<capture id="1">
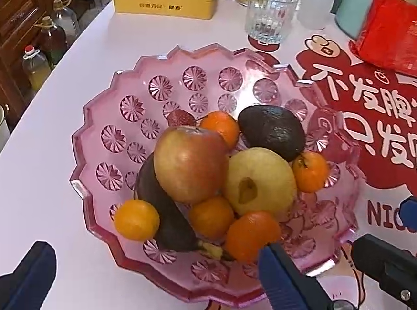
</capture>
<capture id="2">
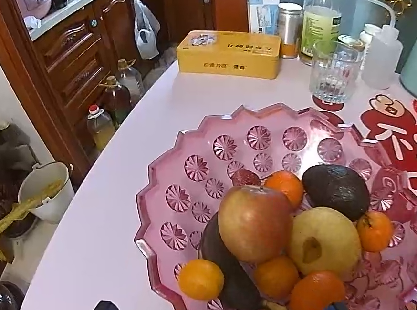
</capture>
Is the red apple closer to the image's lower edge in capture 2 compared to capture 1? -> yes
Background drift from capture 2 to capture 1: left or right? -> left
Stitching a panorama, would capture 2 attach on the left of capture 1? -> yes
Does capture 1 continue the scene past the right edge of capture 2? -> yes
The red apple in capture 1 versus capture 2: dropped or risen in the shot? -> risen
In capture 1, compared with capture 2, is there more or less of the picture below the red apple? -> more
